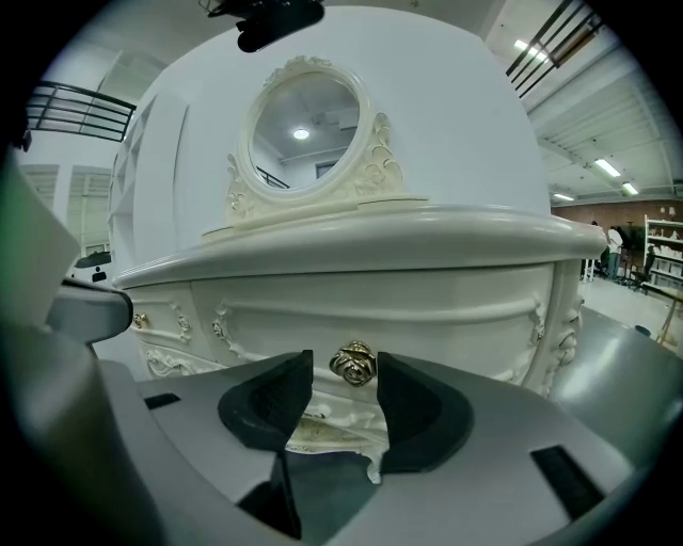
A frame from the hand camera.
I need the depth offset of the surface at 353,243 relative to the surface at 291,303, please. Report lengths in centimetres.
-3.3
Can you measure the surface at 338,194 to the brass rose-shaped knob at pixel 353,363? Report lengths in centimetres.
46.8
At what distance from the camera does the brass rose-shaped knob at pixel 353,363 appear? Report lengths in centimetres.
9.4
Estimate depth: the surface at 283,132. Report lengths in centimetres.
47.7
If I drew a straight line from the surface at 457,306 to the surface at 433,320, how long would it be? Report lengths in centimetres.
1.6
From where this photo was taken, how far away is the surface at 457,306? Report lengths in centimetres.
7.8
